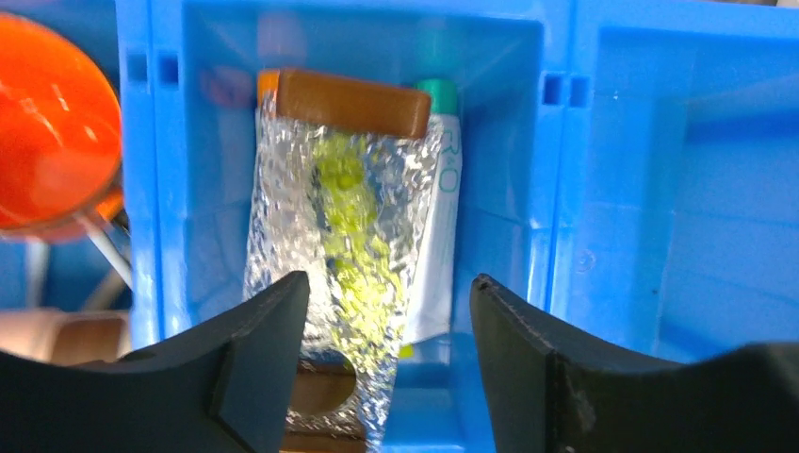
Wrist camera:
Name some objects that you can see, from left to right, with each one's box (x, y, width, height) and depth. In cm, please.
orange bowl: [0, 13, 122, 228], 21.7 cm
blue plastic bin: [120, 0, 679, 453], 27.6 cm
clear plastic package: [244, 92, 198, 359], 17.4 cm
brown cylindrical object: [276, 69, 156, 70], 15.4 cm
white tube: [403, 114, 60, 230], 25.7 cm

